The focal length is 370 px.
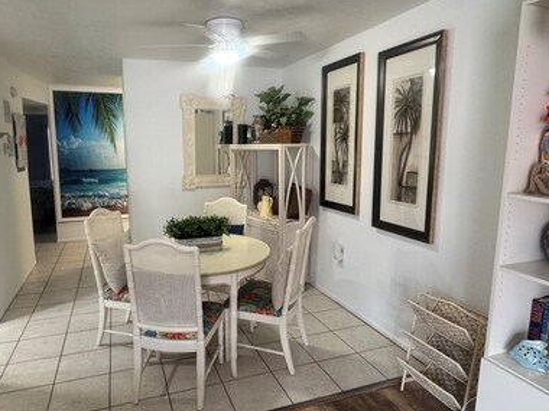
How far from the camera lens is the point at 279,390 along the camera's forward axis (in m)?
2.26

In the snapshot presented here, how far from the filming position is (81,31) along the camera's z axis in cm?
259

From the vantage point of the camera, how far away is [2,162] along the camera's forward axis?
125 inches

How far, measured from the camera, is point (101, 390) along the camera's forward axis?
2157 mm

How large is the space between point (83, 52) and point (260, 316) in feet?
9.15

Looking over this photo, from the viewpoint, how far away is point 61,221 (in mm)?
5329

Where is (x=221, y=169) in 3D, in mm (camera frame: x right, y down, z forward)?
(-587, -386, 3970)

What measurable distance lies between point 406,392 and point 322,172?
1921 millimetres

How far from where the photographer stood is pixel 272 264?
10.7ft

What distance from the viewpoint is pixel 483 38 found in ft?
6.80

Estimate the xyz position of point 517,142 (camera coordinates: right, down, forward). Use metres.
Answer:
(0.95, -0.25, 1.58)

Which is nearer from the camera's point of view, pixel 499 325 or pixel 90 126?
pixel 499 325

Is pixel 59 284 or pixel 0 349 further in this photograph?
pixel 59 284

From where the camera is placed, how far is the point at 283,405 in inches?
83.8

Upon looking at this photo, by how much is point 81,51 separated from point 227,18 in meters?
1.63

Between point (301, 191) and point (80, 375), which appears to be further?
point (301, 191)

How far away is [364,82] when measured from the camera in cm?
293

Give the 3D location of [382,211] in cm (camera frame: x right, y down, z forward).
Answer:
(76, 4, 282)

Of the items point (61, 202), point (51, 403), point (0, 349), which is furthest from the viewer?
point (61, 202)

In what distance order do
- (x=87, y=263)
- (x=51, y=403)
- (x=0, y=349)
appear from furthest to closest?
(x=87, y=263) > (x=0, y=349) > (x=51, y=403)

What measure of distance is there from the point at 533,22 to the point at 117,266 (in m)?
2.50

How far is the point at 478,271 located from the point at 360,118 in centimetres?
139

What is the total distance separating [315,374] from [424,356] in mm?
661
